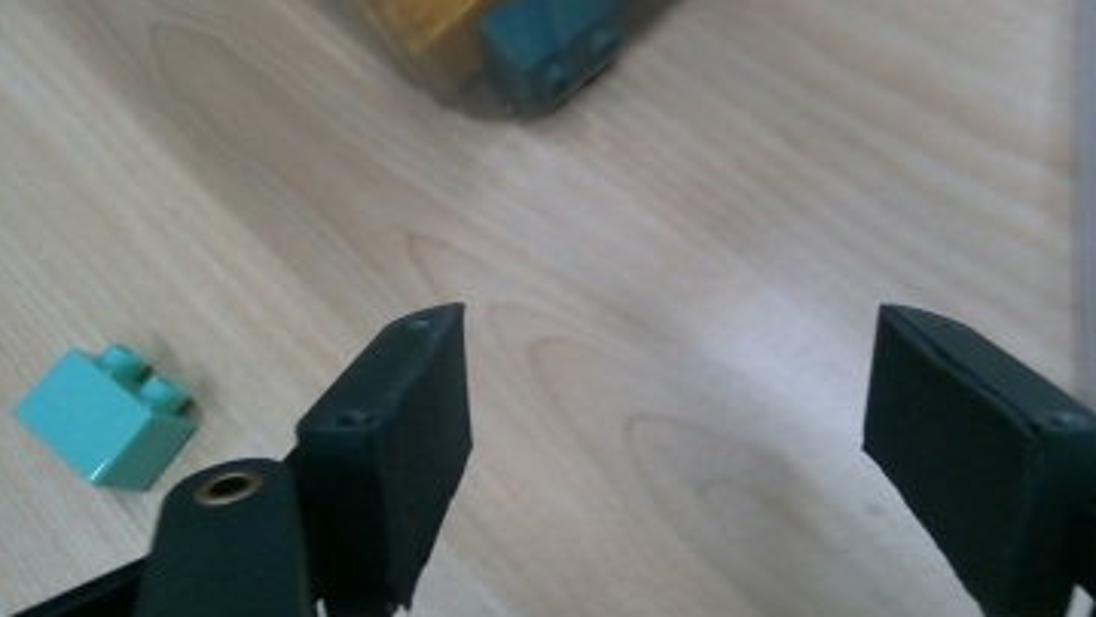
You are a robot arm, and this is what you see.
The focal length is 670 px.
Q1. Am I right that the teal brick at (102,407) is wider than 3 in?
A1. no

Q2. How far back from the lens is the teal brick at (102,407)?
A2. 5.9 in

